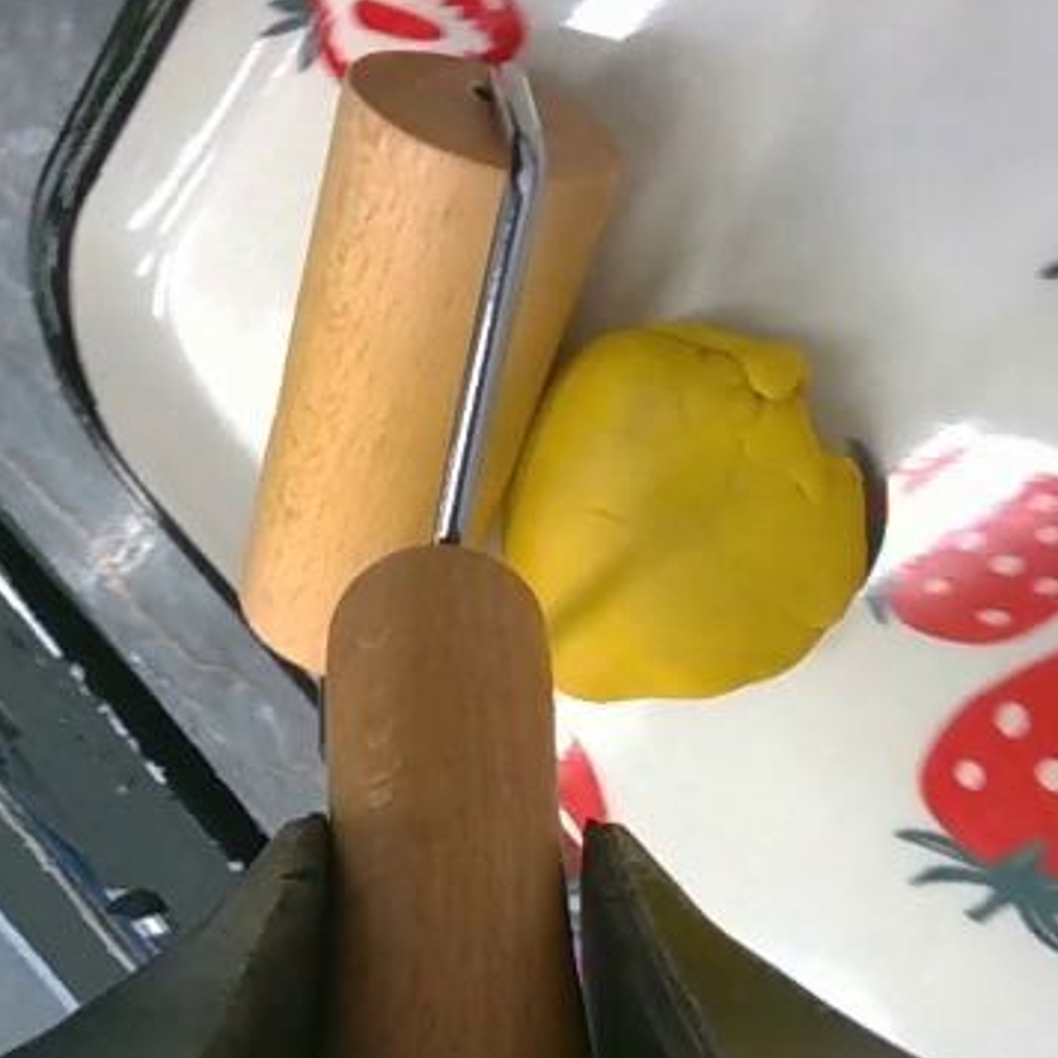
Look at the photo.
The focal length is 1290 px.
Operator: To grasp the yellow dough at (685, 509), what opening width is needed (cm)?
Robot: It measures about 5.4 cm.
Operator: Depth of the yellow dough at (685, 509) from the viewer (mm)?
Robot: Approximately 190 mm.
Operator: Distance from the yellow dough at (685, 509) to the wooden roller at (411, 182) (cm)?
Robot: I get 6.0 cm.
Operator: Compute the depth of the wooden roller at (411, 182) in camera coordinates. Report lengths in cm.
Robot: Its depth is about 16.6 cm.
